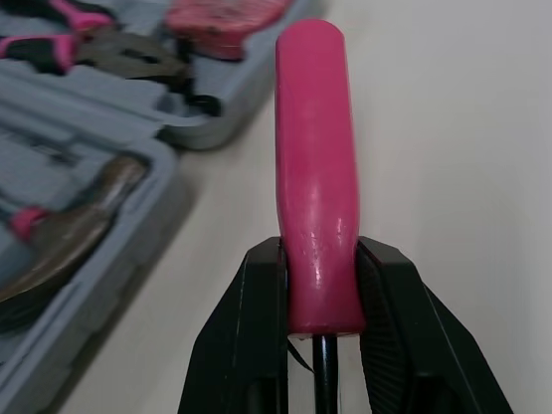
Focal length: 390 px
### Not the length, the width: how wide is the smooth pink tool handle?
about 2 cm

